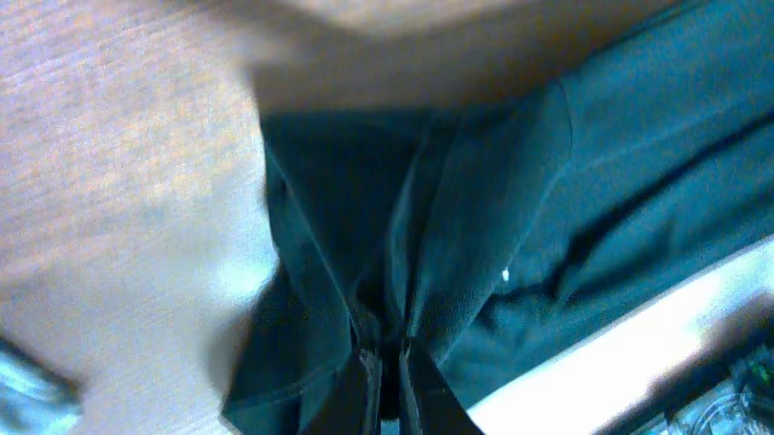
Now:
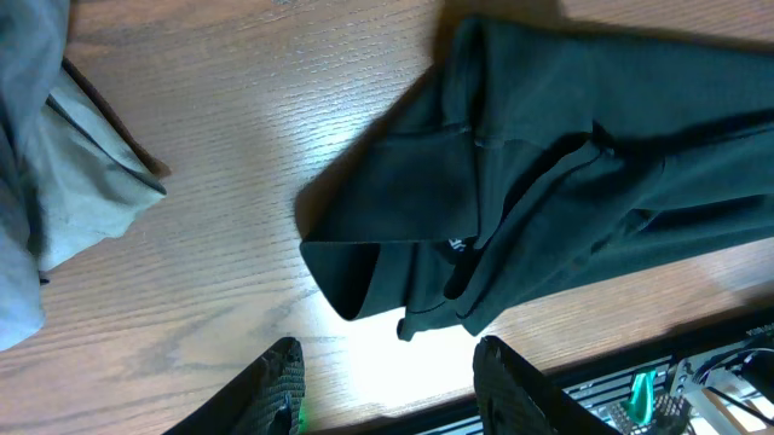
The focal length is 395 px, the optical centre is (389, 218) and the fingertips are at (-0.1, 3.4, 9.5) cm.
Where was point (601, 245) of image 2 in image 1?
[521, 337]
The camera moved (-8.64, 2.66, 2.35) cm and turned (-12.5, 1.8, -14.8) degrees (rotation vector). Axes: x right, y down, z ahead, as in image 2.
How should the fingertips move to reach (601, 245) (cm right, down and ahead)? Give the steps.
Match in image 1: (521, 337)
Lens distortion: small
With the camera's turn undone = (521, 337) rotated by (12.5, -1.8, 14.8) degrees = (480, 274)
Parallax in x = 480 - 601 = -121 px
Pixels from centre = 480 - 389 = 91 px
Depth = (focal length * move right - pixels from centre * move ahead) / parallax = (395 * (-8.64) - 91 * 2.35) / (-121) = (-3412.8 - 213.85) / (-121) = -3626.65 / (-121) = 30.0 cm
Right of the camera ~ 16.3 cm
Down from the camera ~ 2.1 cm
From the fingertips = (right, down, depth) - fingertips = (16.3, 2.1, 30.0) - (-0.1, 3.4, 9.5) = (16.4, -1.3, 20.5) cm
Between the fingers? no
